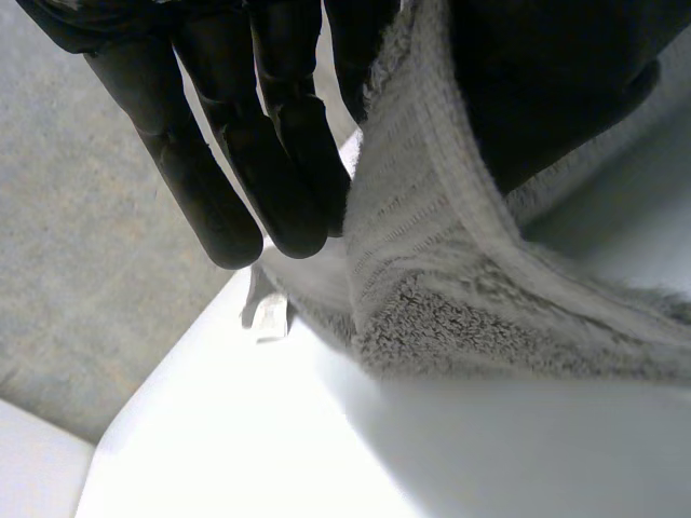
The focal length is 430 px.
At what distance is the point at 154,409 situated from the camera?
48.1 cm

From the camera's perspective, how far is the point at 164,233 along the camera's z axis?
58.3 cm

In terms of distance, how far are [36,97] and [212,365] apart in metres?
0.394

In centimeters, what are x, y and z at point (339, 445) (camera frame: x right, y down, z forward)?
(-0.4, 9.7, 22.5)

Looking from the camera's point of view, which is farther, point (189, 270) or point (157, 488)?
point (189, 270)

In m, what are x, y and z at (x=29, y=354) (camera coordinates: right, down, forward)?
(-0.409, 0.119, 0.541)

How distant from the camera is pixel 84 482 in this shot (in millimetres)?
492

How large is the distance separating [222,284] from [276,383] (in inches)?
13.39

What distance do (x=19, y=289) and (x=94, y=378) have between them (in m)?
0.148

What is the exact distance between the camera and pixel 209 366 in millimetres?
437

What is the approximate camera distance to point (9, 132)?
0.503 metres

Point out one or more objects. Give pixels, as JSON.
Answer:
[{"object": "small white label", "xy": [269, 315]}]

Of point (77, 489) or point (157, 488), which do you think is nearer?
point (157, 488)

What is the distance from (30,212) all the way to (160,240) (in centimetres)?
15.2

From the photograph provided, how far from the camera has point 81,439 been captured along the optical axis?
0.560 m

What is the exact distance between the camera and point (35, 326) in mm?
540

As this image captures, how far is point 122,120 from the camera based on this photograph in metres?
0.545

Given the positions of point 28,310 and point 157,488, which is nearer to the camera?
point 157,488
